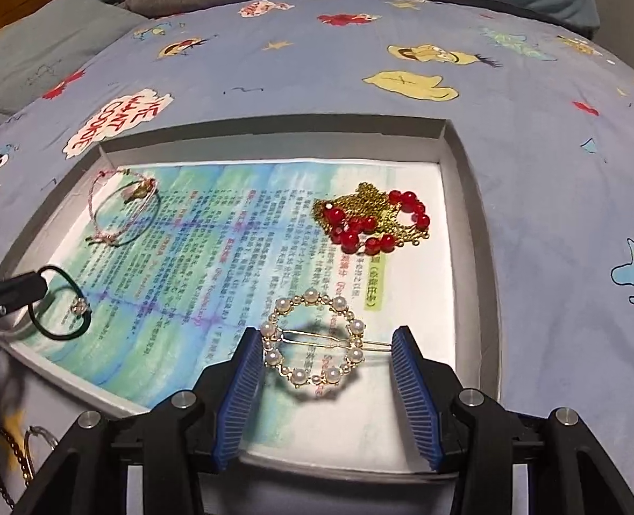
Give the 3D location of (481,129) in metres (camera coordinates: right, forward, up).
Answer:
(0.138, 0.241, 0.109)

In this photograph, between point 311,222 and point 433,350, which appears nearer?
point 433,350

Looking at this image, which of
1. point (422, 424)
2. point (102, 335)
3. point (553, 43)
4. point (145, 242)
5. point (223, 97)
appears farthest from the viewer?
point (553, 43)

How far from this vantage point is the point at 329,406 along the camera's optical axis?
0.401ft

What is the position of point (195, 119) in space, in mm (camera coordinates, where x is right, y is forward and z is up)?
(-125, 303, 141)

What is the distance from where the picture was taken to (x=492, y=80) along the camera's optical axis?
0.31m

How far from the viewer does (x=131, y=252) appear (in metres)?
0.19

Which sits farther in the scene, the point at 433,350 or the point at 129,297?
the point at 129,297

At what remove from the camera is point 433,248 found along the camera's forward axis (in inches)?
6.47

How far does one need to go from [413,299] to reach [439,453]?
0.305 feet

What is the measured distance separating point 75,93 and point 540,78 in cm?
80.0

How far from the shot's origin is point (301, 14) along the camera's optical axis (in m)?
0.60

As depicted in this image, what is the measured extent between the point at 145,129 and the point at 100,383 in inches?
11.10

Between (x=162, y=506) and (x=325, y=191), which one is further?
(x=325, y=191)

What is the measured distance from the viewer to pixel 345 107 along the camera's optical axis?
0.908 feet

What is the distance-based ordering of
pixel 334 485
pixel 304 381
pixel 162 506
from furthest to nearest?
pixel 304 381
pixel 334 485
pixel 162 506

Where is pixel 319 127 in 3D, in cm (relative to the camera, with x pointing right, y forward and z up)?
(0.1, 20.8, 8.6)

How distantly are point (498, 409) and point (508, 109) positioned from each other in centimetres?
30.6

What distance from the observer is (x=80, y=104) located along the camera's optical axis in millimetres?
419

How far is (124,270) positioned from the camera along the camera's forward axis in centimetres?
18.2

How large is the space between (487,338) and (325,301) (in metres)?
0.07

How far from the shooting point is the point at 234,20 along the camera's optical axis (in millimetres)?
623

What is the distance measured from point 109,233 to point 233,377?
0.603 ft
